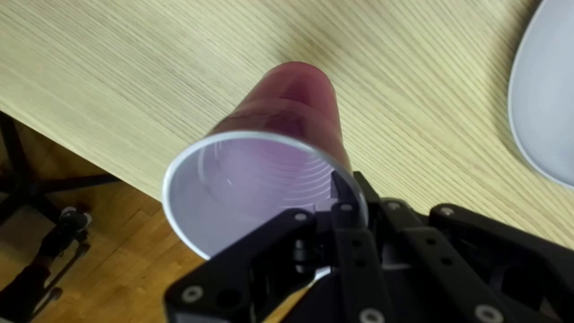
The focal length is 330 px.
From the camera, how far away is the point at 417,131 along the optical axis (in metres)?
0.299

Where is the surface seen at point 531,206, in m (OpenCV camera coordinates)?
(0.246, 0.049, 0.334)

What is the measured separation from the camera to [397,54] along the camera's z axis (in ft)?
0.861

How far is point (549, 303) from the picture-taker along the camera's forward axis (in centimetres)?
9.2

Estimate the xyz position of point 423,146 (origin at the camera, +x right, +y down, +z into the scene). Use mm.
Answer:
(126, -10, 307)

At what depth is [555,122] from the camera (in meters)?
0.277

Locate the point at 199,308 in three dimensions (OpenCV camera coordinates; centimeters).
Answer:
(-2.2, 3.7, 8.0)

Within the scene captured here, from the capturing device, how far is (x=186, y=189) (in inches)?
6.18

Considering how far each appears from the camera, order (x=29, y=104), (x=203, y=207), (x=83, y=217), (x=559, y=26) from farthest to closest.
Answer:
(x=83, y=217), (x=29, y=104), (x=559, y=26), (x=203, y=207)

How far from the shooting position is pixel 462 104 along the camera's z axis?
11.05 inches

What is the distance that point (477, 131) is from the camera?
29.3 centimetres

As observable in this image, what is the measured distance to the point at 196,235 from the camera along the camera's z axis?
6.29 inches

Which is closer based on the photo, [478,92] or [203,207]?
[203,207]

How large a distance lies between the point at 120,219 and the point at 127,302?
0.678m

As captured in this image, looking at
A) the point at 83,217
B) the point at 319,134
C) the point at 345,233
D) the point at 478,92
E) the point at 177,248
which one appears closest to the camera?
the point at 345,233

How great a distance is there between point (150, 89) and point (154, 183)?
0.114 metres

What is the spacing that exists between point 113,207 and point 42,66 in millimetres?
1286

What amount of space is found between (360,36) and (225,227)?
18.0cm

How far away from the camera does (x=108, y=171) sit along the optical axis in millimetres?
357

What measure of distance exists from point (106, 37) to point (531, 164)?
381 mm

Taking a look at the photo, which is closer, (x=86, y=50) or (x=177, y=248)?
(x=86, y=50)

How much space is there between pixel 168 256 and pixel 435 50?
1597mm
